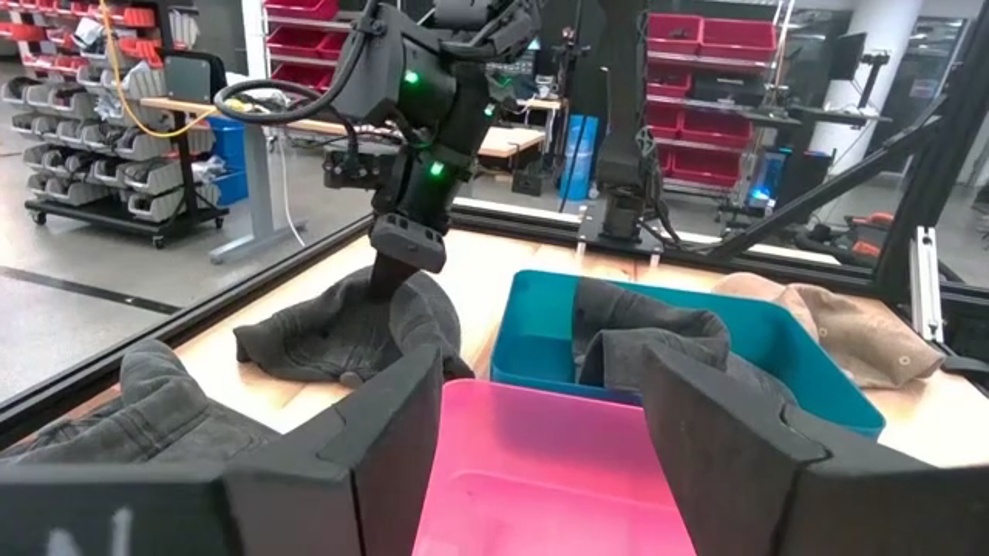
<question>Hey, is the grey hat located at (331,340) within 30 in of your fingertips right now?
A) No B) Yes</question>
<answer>B</answer>
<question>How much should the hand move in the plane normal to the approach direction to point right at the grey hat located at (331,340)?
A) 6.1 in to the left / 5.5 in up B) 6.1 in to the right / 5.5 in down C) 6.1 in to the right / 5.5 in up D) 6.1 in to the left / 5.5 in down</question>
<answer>D</answer>
